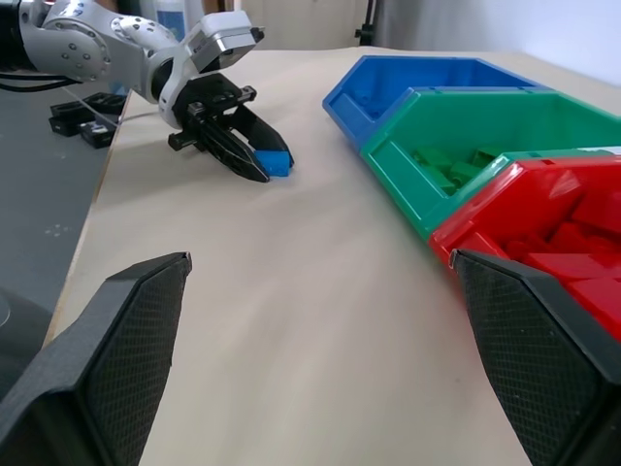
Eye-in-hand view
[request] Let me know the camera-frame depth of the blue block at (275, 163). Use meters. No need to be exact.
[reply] 0.33 meters
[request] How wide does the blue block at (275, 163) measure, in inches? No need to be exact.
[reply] 1 inch
